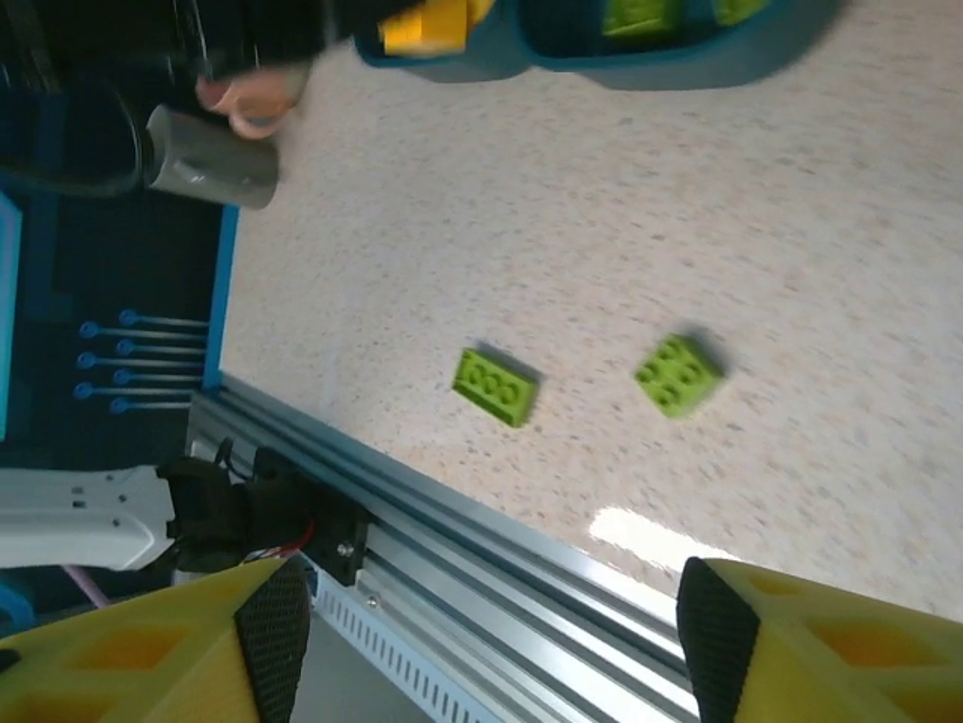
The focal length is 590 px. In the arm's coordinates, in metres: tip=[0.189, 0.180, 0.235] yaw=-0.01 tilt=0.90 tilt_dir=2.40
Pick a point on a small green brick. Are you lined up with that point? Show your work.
Small green brick: at (503, 392)
Going straight down, the gripper lands at: (845, 478)
Gap right in the image ≈ -0.191 m
Gap up in the image ≈ 0.046 m
Image right, in the arm's axes = (cos(yaw), sin(yaw)) = (cos(-0.01), sin(-0.01)) = (1.000, -0.010)
Image up, in the arm's axes = (-sin(yaw), cos(yaw)) = (0.010, 1.000)
Move = gap right × image right + gap up × image up = -0.191 × (1.000, -0.010) + 0.046 × (0.010, 1.000) = (-0.191, 0.048) m
Goal = tip + move = (0.189, 0.180) + (-0.191, 0.048) = (-0.002, 0.228) m
Distance to move = √((-0.191)² + 0.048²) = 0.197 m
Lined up (within 0.02 m)? 0.197 ≥ 0.02, so no
